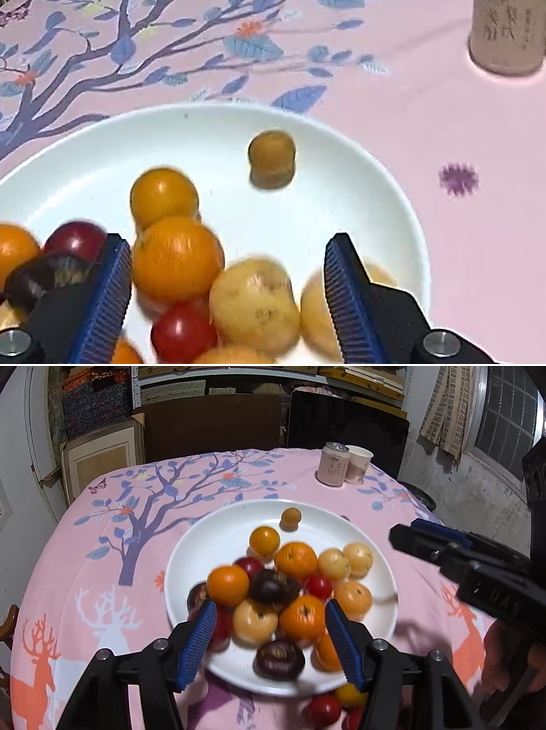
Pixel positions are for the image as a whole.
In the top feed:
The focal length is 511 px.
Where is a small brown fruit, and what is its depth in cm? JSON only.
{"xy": [270, 156], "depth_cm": 28.9}
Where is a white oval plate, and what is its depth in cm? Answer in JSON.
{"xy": [359, 184], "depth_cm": 26.3}
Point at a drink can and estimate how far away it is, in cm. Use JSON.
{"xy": [509, 22], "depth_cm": 33.4}
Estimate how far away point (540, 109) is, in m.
0.322
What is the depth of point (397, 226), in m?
0.231
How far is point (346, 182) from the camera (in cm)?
27.0
